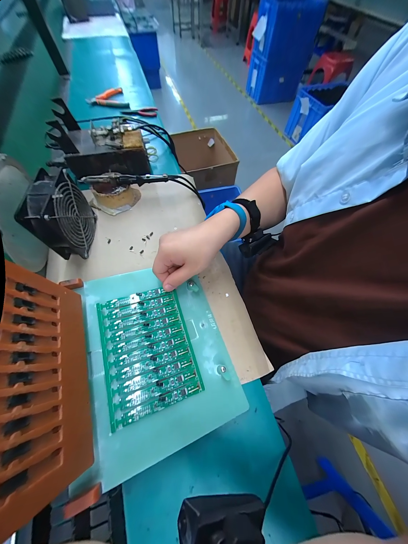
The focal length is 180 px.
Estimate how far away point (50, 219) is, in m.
0.31
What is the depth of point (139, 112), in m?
0.64
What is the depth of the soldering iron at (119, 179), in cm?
40.1
